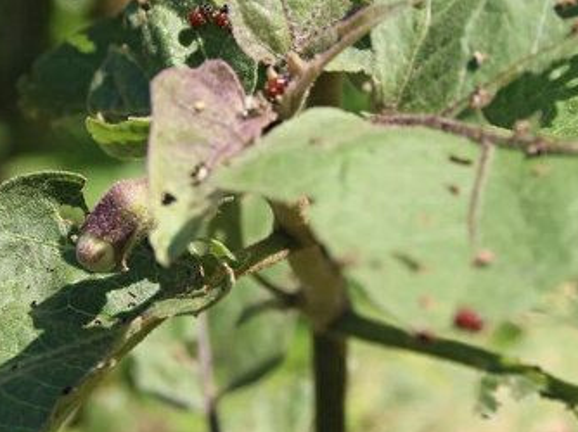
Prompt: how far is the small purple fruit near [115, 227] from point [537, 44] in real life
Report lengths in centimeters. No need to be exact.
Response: approx. 12 cm

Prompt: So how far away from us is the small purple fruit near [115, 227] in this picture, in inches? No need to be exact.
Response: approx. 24 in

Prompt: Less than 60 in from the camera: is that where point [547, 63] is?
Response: yes

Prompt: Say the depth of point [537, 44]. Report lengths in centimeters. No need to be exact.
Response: approx. 61 cm

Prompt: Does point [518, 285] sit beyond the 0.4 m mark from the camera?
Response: yes

